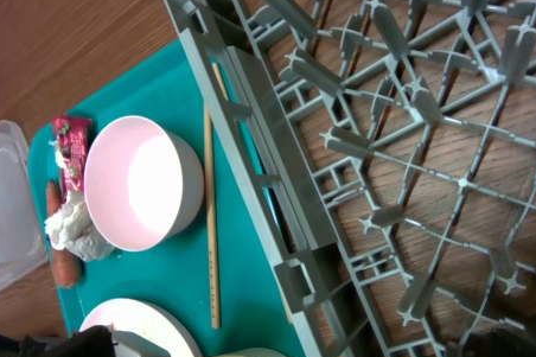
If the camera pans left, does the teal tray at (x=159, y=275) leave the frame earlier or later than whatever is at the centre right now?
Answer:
later
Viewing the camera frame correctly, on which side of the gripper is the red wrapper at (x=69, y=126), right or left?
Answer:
left
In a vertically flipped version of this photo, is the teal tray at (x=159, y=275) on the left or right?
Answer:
left
